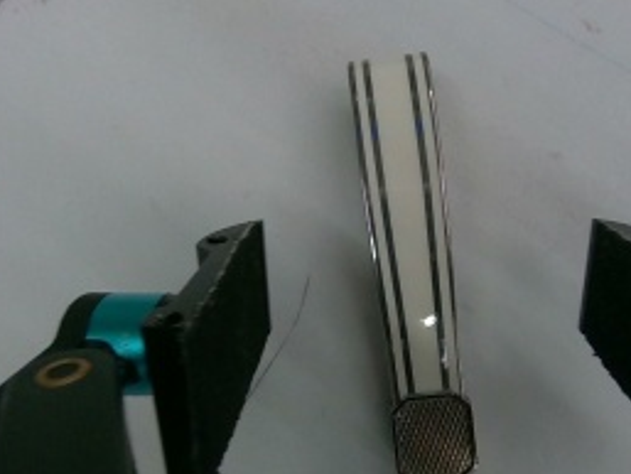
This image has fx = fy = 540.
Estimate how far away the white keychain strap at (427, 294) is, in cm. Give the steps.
Actual size ~ 1.6 cm
Edges: (381, 300), (454, 291)
Size in pixels = sqrt((454 - 381)**2 + (300 - 291)**2) = 74 px
Depth = focal length * actual size / size in pixels = 540 * 1.6 / 74 = 11.7 cm
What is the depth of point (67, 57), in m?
0.137
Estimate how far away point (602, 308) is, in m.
0.089
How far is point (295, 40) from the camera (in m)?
0.134
